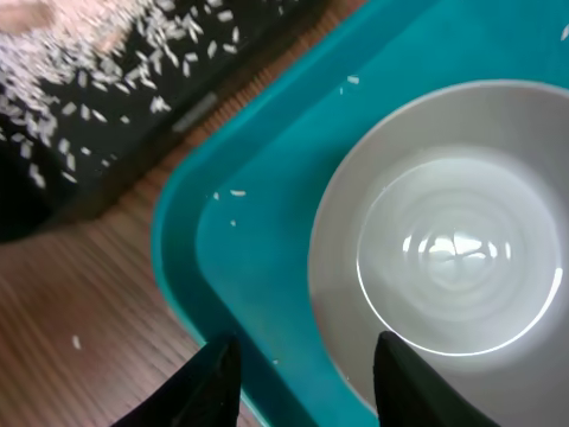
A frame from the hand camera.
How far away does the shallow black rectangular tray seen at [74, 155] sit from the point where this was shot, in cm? The shallow black rectangular tray seen at [74, 155] sits about 18.9 cm away.
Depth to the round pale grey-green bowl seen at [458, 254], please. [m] The camera is 0.160 m from the round pale grey-green bowl seen at [458, 254].
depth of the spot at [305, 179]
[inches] About 6.9 in.
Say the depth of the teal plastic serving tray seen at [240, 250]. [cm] The camera is 17.7 cm from the teal plastic serving tray seen at [240, 250].
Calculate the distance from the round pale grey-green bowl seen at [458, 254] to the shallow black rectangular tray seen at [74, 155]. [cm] Somewhere around 18.2 cm.
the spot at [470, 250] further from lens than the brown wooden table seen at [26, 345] No
